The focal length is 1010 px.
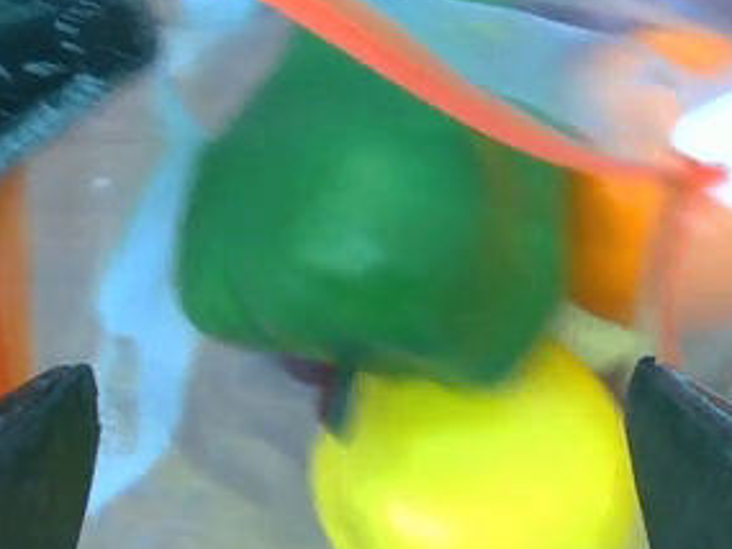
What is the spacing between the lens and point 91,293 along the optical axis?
427 mm

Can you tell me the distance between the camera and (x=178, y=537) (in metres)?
0.41

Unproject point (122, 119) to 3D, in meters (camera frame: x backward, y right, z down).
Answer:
(-0.429, -0.104, -0.066)

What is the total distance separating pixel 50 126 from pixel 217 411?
0.28 metres

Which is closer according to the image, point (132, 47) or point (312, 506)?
point (132, 47)

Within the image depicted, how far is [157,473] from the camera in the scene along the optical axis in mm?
415

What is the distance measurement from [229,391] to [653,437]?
28.5 centimetres

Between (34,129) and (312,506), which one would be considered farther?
(312,506)

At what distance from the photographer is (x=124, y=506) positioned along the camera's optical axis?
41.9cm

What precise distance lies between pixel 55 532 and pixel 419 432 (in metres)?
0.10

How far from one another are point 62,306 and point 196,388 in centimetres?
7.2

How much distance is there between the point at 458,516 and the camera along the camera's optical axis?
211 millimetres

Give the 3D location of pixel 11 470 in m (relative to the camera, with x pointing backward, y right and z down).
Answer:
(-0.115, -0.040, 0.022)

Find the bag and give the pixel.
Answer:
(129, 250)

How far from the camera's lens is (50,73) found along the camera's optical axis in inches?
5.35

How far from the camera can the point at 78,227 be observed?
43.2 cm

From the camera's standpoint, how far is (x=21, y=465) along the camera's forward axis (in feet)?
0.39
